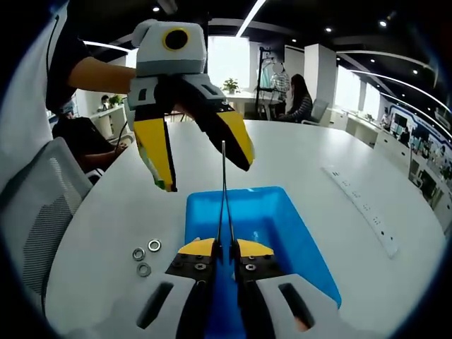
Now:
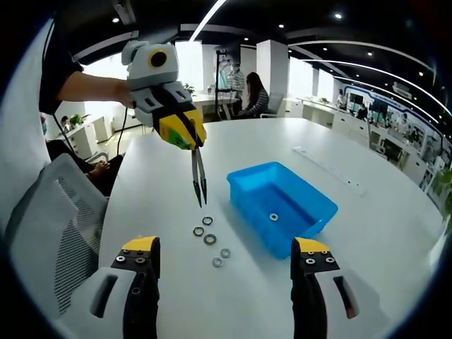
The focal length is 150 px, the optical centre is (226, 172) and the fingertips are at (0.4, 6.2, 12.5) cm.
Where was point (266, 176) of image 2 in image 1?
[261, 207]
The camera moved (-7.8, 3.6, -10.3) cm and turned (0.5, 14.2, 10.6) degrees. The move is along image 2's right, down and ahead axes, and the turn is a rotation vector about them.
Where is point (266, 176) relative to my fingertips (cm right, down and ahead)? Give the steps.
Same point in image 1: (261, 207)
Lens distortion: small
Without the rotation = (261, 207) rotated by (-0.5, -14.2, -10.6) degrees = (229, 204)
Disparity in x = 229 - 266 = -37 px
Pixels from centre = 229 - 226 = 3 px
Depth = (focal length * move right - pixels from centre * move ahead) / disparity = (150 * (-7.8) - 3 * (-10.3)) / (-37) = (-1170 - (-30.9)) / (-37) = -1139.1 / (-37) = 30.8 cm
Right of the camera ≈ 8.4 cm
Down from the camera ≈ 0.9 cm
From the fingertips = (right, down, depth) - fingertips = (8.4, 0.9, 30.8) - (0.4, 6.2, 12.5) = (8.0, -5.3, 18.3) cm
If I closed now, would that point be between the fingertips? no
